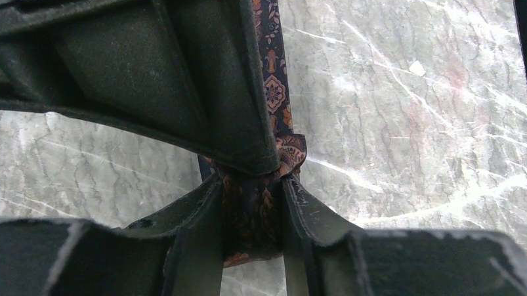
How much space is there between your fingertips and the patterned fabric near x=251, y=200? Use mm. The patterned fabric near x=251, y=200 is 26 millimeters away.
